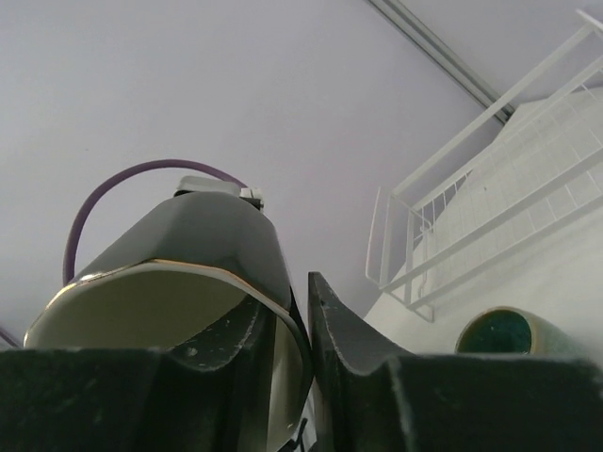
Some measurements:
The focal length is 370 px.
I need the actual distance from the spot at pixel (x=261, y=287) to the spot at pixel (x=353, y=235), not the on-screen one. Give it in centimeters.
70.4 centimetres
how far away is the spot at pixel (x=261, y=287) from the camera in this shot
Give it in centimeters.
11.0 centimetres
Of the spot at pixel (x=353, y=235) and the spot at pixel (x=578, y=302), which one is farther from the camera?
the spot at pixel (x=353, y=235)
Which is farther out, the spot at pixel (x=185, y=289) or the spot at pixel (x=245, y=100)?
the spot at pixel (x=245, y=100)
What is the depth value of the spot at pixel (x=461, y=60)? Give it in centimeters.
75.1 centimetres
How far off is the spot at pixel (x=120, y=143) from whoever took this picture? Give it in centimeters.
70.6 centimetres
